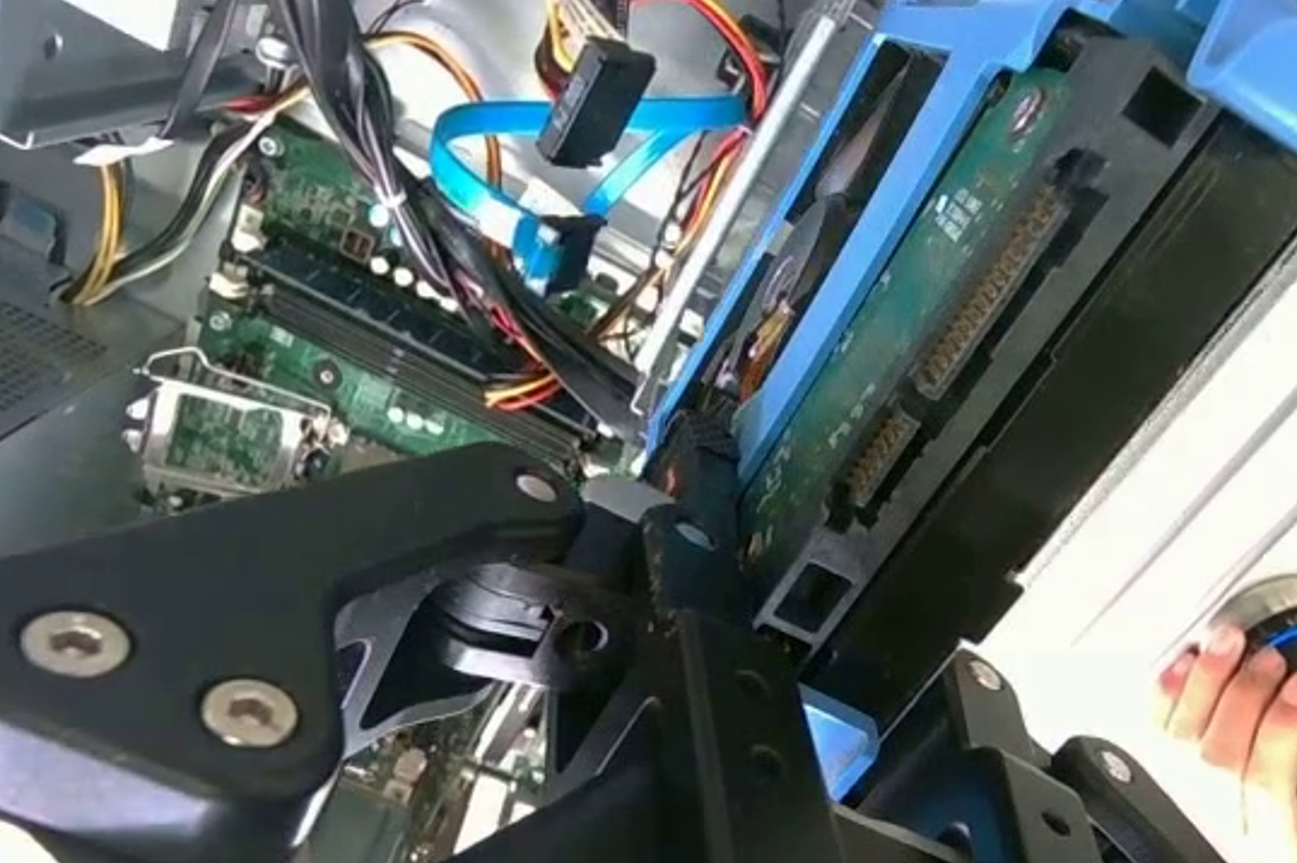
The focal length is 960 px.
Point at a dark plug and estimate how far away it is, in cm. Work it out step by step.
Pixel: (599, 100)
Opposite edges: (563, 167), (626, 45)
Span in the image = sqrt((626 - 563)**2 + (167 - 45)**2) = 137 px
Actual span ~ 2.5 cm
Distance = focal length * actual span / span in the image = 960 * 2.5 / 137 = 17.5 cm
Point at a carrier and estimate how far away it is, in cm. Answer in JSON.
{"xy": [907, 222], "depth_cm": 12.7}
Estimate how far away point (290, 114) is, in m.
0.338
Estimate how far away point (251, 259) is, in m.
0.330
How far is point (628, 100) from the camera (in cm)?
18.0
